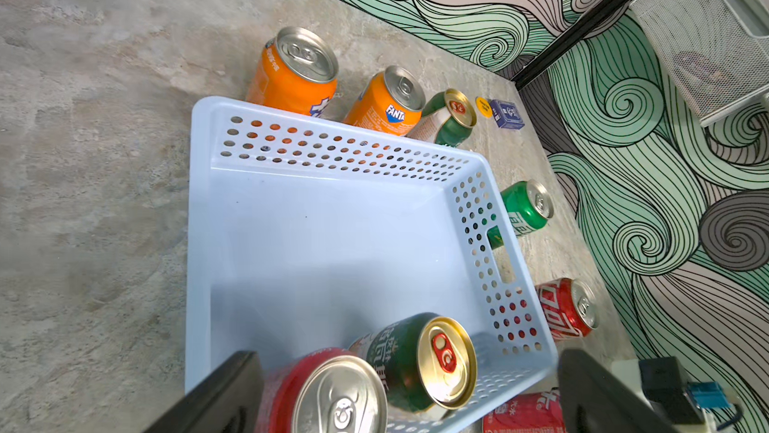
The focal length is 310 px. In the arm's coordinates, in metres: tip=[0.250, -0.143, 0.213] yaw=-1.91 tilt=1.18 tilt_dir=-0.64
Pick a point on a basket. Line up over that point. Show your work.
Basket: pixel (342, 219)
Where the gripper would land: (302, 389)
Error right in the image ~ 0.050 m
Error up in the image ~ 0.159 m
Image right, in the arm's axes = (cos(yaw), sin(yaw)) = (cos(-1.91), sin(-1.91)) = (-0.333, -0.943)
Image up, in the arm's axes = (-sin(yaw), cos(yaw)) = (0.943, -0.333)
Move = error right * image right + error up * image up = 0.050 * (-0.333, -0.943) + 0.159 * (0.943, -0.333) = (0.133, -0.100) m
Target = tip + move = (0.250, -0.143) + (0.133, -0.100) = (0.383, -0.243) m
Distance to move = sqrt(0.133**2 + (-0.100)**2) = 0.166 m
Lined up already (within 0.02 m)? 0.166 >= 0.02, so no
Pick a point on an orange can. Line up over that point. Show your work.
Orange can: pixel (296, 76)
Where the gripper would land: (302, 389)
Error right in the image ~ -0.046 m
Error up in the image ~ 0.200 m
Image right, in the arm's axes = (cos(yaw), sin(yaw)) = (cos(-1.91), sin(-1.91)) = (-0.333, -0.943)
Image up, in the arm's axes = (-sin(yaw), cos(yaw)) = (0.943, -0.333)
Move = error right * image right + error up * image up = -0.046 * (-0.333, -0.943) + 0.200 * (0.943, -0.333) = (0.204, -0.023) m
Target = tip + move = (0.250, -0.143) + (0.204, -0.023) = (0.454, -0.166) m
Distance to move = sqrt(0.204**2 + (-0.023)**2) = 0.205 m
Lined up already (within 0.02 m)? 0.205 >= 0.02, so no
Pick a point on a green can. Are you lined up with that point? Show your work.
Green can: pixel (447, 123)
Where the gripper would land: (302, 389)
Error right in the image ~ 0.126 m
Error up in the image ~ 0.259 m
Image right, in the arm's axes = (cos(yaw), sin(yaw)) = (cos(-1.91), sin(-1.91)) = (-0.333, -0.943)
Image up, in the arm's axes = (-sin(yaw), cos(yaw)) = (0.943, -0.333)
Move = error right * image right + error up * image up = 0.126 * (-0.333, -0.943) + 0.259 * (0.943, -0.333) = (0.202, -0.205) m
Target = tip + move = (0.250, -0.143) + (0.202, -0.205) = (0.452, -0.348) m
Distance to move = sqrt(0.202**2 + (-0.205)**2) = 0.288 m
Lined up (within 0.02 m)? 0.288 >= 0.02, so no
